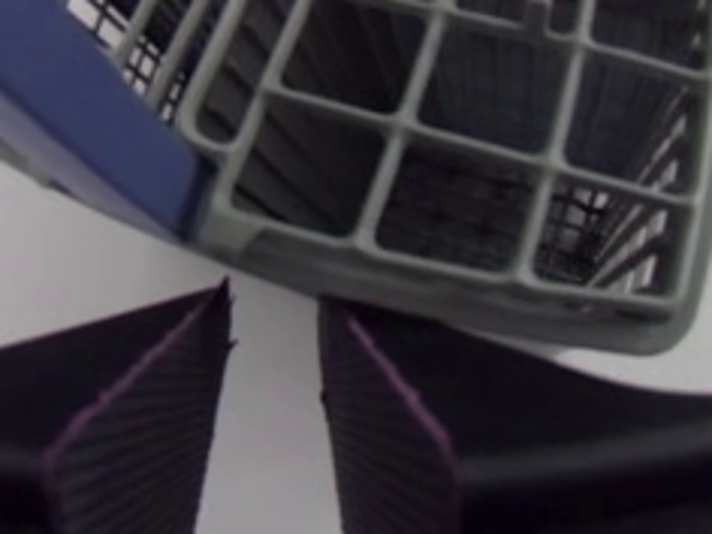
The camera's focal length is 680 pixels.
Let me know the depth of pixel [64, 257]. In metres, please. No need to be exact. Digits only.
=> 0.23
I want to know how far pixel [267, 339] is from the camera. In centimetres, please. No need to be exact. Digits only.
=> 21
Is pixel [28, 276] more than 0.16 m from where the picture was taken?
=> yes
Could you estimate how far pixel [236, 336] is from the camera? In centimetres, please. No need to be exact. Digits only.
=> 21
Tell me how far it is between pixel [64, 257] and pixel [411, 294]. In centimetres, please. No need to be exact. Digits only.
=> 19
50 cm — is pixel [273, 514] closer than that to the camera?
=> yes
